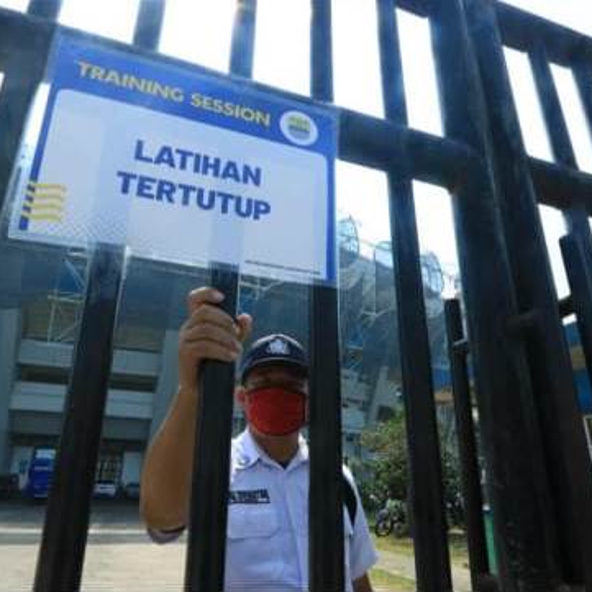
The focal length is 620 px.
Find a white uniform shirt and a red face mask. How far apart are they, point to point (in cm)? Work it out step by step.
White uniform shirt: pixel (277, 523), depth: about 156.6 cm
Red face mask: pixel (276, 410), depth: about 132.6 cm
Offset in the image plane: about 33.1 cm
Depth offset = 156.6 - 132.6 = 24.0 cm
Total distance = sqrt(offset in the image plane^2 + depth offset^2) = sqrt(33.1^2 + 24.0^2) = 40.9 cm
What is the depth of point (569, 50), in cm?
127.6
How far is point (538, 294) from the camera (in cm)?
94.6
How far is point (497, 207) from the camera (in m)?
1.01
